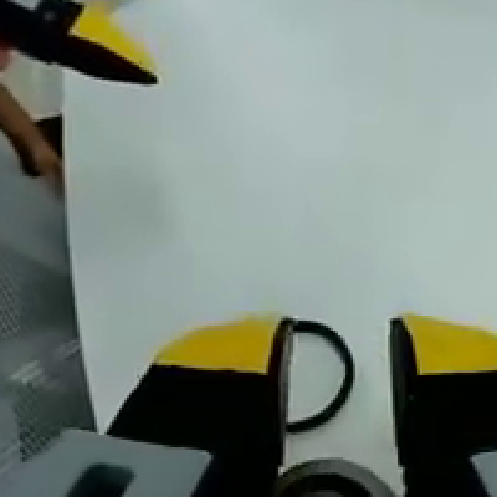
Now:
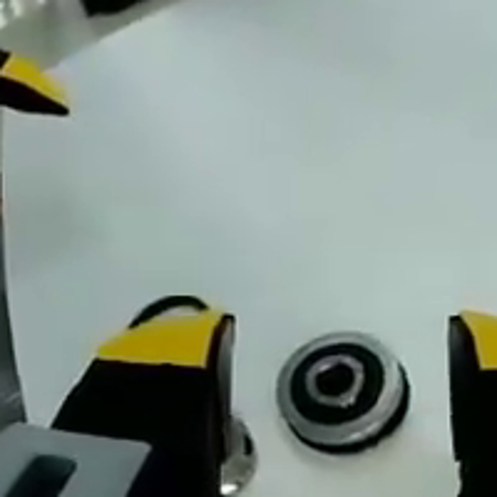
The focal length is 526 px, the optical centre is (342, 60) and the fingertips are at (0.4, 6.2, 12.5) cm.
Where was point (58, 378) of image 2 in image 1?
[123, 377]
